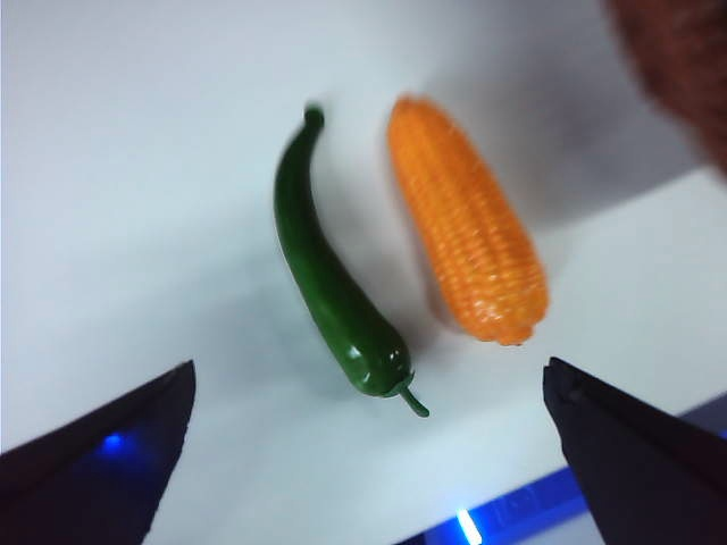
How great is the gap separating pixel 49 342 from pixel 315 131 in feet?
0.588

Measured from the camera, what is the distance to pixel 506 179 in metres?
0.287

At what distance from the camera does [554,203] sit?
11.22 inches

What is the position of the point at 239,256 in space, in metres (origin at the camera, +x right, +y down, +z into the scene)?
(-0.072, -0.009, 0.280)

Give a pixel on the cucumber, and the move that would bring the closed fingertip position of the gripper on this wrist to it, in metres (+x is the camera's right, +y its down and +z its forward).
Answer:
[331, 274], offset (-0.019, -0.026, 0.106)

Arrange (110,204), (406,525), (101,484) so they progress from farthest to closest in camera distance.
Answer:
(110,204)
(406,525)
(101,484)

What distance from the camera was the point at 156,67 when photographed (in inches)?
11.90

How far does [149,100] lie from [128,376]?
0.511 ft

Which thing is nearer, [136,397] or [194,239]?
[136,397]

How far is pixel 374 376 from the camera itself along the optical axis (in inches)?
8.98

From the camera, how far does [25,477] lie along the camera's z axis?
0.257ft

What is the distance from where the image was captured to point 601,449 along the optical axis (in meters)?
0.106

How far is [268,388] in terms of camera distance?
267 mm

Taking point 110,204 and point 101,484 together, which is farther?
point 110,204

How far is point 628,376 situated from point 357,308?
14.9 cm

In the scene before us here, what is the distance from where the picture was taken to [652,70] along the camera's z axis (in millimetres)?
182

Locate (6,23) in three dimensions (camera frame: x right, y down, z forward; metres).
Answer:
(-0.220, -0.150, 0.307)

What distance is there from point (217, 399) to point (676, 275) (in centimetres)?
25.0

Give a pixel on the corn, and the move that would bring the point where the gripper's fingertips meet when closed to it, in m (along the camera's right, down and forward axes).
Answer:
[466,221], offset (0.041, -0.049, 0.090)
